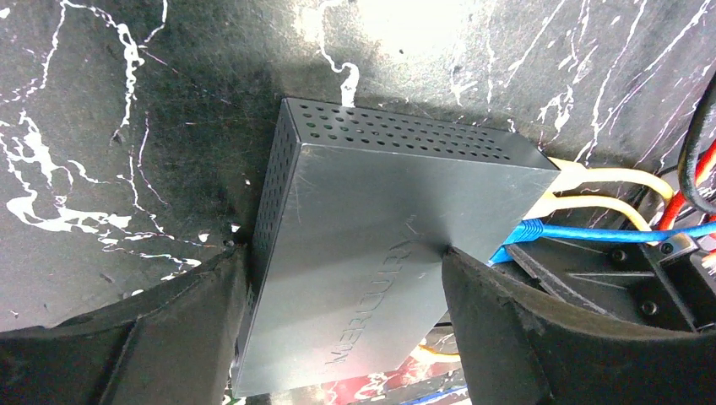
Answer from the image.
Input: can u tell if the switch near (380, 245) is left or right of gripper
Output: Should be right.
